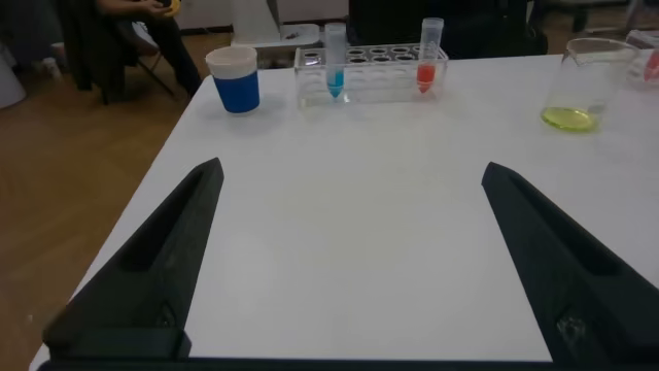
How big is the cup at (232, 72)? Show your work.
Actual size ≈ 10.5 cm
Endpoints: (231, 46), (234, 112)
Size in the image = √((234 - 231)² + (112 - 46)²) = 66 px
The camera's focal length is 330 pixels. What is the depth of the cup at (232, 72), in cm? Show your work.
Distance = focal length × actual size / size in the image = 330 × 10.5 / 66 = 52.5 cm
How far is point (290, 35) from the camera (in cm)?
213.8
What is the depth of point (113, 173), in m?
1.636
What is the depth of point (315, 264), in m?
0.324
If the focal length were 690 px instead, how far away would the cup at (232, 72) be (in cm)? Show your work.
Distance = focal length × actual size / size in the image = 690 × 10.5 / 66 = 109.8 cm
